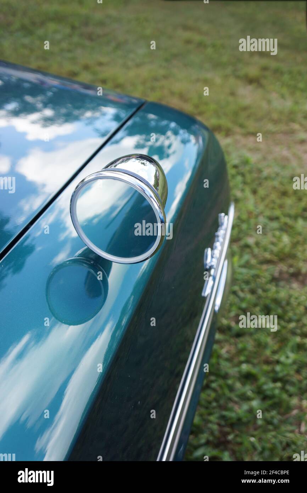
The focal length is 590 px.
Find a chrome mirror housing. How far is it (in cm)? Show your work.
Location: (122, 209)
Edge pixels: (107, 259), (139, 154)
Apparent size = √((139 − 107)² + (259 − 154)²) = 110 px
Physical size ≈ 13.5 cm
Depth = focal length × physical size ÷ apparent size = 590 × 13.5 ÷ 110 = 72.4 cm
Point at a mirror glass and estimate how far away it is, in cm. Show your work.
Location: (116, 218)
Edge pixels: (84, 187), (150, 248)
Apparent size = √((150 − 84)² + (248 − 187)²) = 90 px
Physical size ≈ 11.5 cm
Depth = focal length × physical size ÷ apparent size = 590 × 11.5 ÷ 90 = 75.4 cm
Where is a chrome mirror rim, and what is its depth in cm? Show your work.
Location: (138, 187)
Edge pixels: (97, 171), (151, 256)
Apparent size = √((151 − 97)² + (256 − 171)²) = 101 px
Physical size ≈ 11.3 cm
Depth = focal length × physical size ÷ apparent size = 590 × 11.3 ÷ 101 = 66.0 cm
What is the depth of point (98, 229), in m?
0.735
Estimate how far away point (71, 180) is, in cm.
78.0
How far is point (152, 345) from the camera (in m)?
0.757
